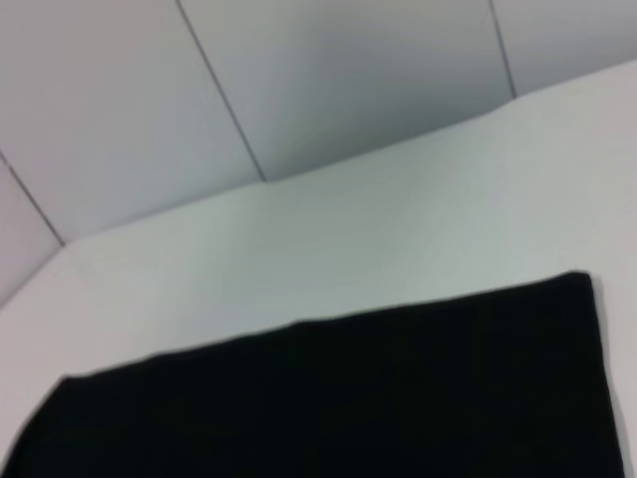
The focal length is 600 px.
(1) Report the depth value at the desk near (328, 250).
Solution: 64.1 centimetres
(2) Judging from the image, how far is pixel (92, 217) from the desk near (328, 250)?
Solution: 53.3 centimetres
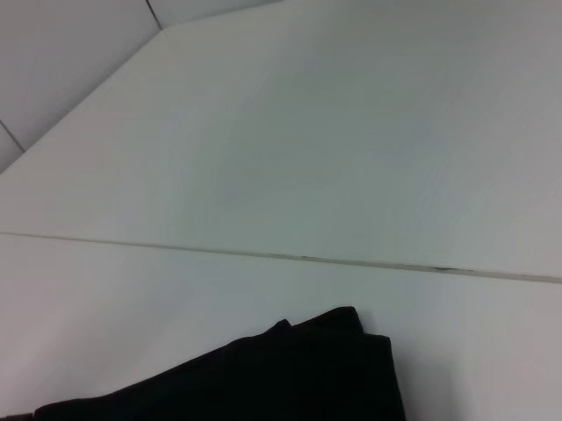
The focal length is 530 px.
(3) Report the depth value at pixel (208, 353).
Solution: 38.7 centimetres
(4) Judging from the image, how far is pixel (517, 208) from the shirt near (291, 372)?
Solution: 20.7 centimetres
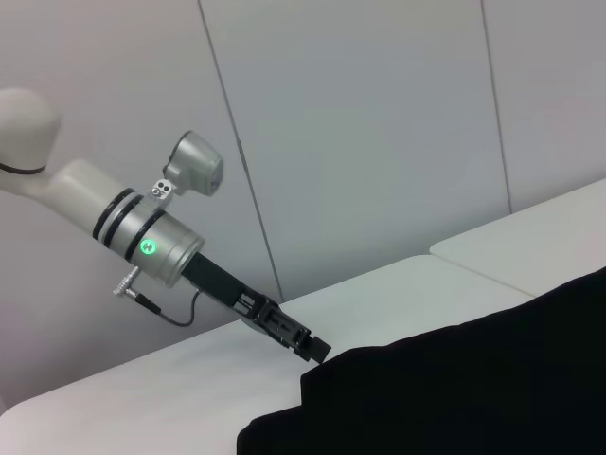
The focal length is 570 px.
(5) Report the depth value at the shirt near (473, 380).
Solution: 49.7 centimetres
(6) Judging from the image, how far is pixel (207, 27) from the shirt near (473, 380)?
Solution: 52.7 centimetres
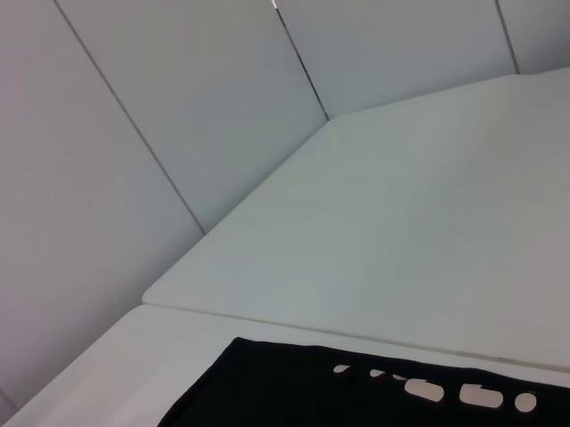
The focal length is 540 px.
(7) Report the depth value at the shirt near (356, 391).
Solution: 44.8 centimetres
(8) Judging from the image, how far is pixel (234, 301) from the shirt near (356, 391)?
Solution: 27.3 centimetres
